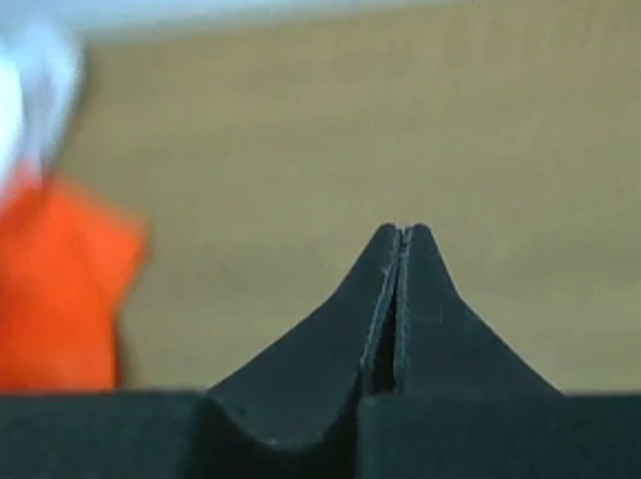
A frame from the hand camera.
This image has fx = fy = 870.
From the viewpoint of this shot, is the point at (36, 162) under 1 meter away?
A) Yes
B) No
A) Yes
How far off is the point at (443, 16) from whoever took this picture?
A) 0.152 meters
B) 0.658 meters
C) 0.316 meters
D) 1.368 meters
B) 0.658 meters
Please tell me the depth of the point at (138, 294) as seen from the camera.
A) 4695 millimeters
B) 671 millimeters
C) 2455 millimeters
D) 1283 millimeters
B) 671 millimeters
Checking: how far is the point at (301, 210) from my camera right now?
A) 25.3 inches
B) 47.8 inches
A) 25.3 inches
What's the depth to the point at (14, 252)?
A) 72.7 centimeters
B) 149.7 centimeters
A) 72.7 centimeters
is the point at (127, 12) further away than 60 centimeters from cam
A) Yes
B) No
A) Yes
